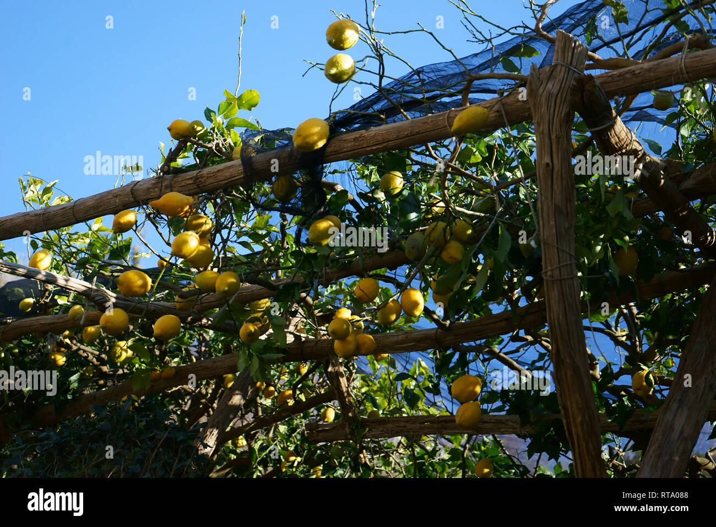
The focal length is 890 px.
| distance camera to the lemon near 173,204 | 2.20m |
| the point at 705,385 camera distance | 2.06m |
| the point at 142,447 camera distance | 2.71m |
